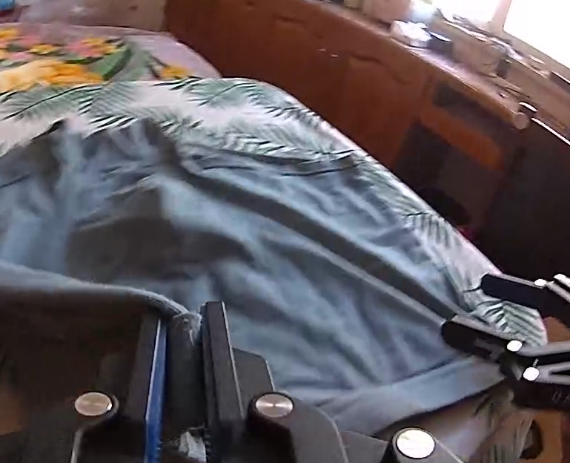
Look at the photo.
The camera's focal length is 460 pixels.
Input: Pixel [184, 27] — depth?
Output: 201.9cm
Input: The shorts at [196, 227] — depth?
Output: 27.4cm
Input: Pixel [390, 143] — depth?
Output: 145.6cm
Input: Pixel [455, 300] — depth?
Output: 33.9cm
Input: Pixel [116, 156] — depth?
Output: 32.5cm
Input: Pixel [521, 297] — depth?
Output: 30.4cm
